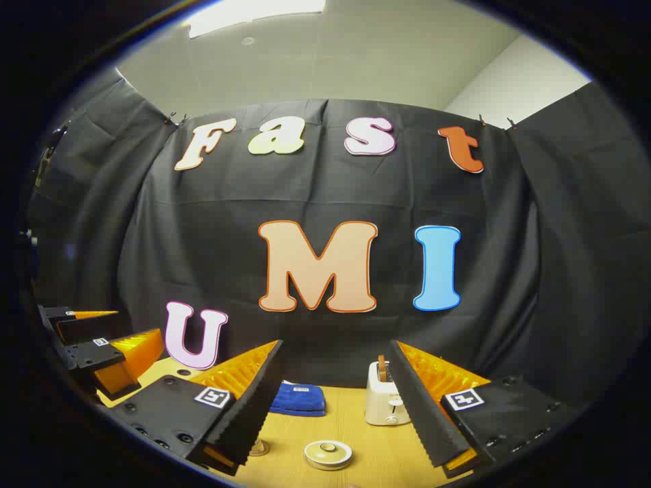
Prompt: In this picture, how far from the camera is the toaster near (x=383, y=400), in millimeters? No need to be exact. Just the number.
Response: 364

Prompt: distance from camera to the spot at (x=315, y=221), in millimeters? No need to be exact. Just the number.
Response: 724

Prompt: Is the gap between the camera and the spot at (x=513, y=355) smaller than 1200 mm?
Response: Yes

